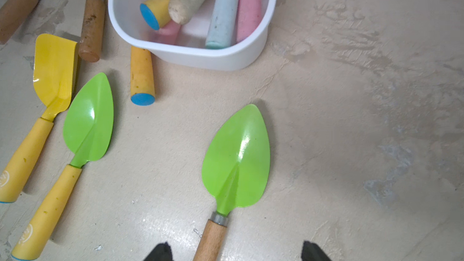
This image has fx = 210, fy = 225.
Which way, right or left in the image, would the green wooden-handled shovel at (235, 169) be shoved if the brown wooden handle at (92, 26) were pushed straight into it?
right
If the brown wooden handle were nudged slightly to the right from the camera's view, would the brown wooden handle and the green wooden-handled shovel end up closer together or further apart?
closer together
